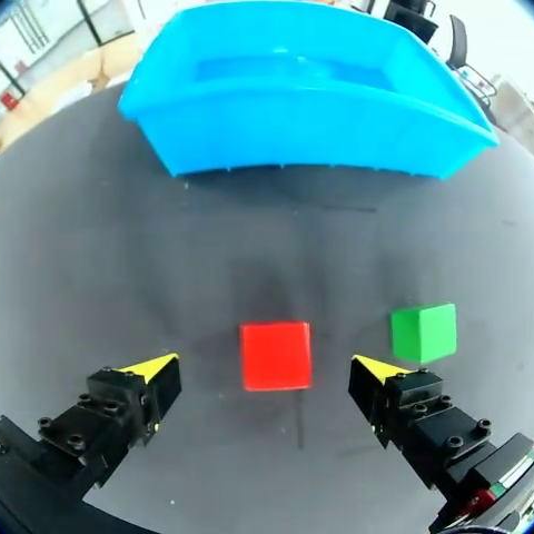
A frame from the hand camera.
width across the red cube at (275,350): 0.03 meters.
